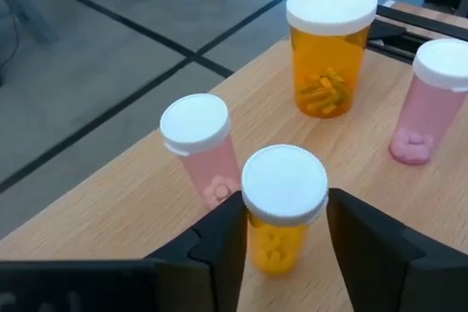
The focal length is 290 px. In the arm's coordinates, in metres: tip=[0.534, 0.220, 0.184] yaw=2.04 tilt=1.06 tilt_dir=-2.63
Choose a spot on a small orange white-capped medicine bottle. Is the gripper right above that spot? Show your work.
Small orange white-capped medicine bottle: pixel (284, 177)
Spot straight below the gripper: (286, 202)
Offset right in the image ≈ -0.001 m
Offset up in the image ≈ -0.004 m
Image right, in the arm's axes = (cos(yaw), sin(yaw)) = (cos(2.04), sin(2.04)) = (-0.452, 0.892)
Image up, in the arm's axes = (-sin(yaw), cos(yaw)) = (-0.892, -0.452)
Move = offset right * image right + offset up * image up = -0.001 * (-0.452, 0.892) + (-0.004) * (-0.892, -0.452) = (0.004, 0.001) m
New position = tip + move = (0.534, 0.220) + (0.004, 0.001) = (0.538, 0.221) m
Length of the move = sqrt(0.004^2 + 0.001^2) = 0.004 m
Lined up (within 0.02 m)? 0.004 < 0.02, so yes
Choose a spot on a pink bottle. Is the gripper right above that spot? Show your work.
Pink bottle: pixel (451, 62)
Spot straight below the gripper: (286, 202)
Offset right in the image ≈ 0.067 m
Offset up in the image ≈ 0.044 m
Image right, in the arm's axes = (cos(yaw), sin(yaw)) = (cos(2.04), sin(2.04)) = (-0.452, 0.892)
Image up, in the arm's axes = (-sin(yaw), cos(yaw)) = (-0.892, -0.452)
Move = offset right * image right + offset up * image up = 0.067 * (-0.452, 0.892) + 0.044 * (-0.892, -0.452) = (-0.070, 0.040) m
New position = tip + move = (0.534, 0.220) + (-0.070, 0.040) = (0.464, 0.260) m
Length of the move = sqrt((-0.070)^2 + 0.040^2) = 0.081 m
Lined up (within 0.02 m)? 0.081 >= 0.02, so no
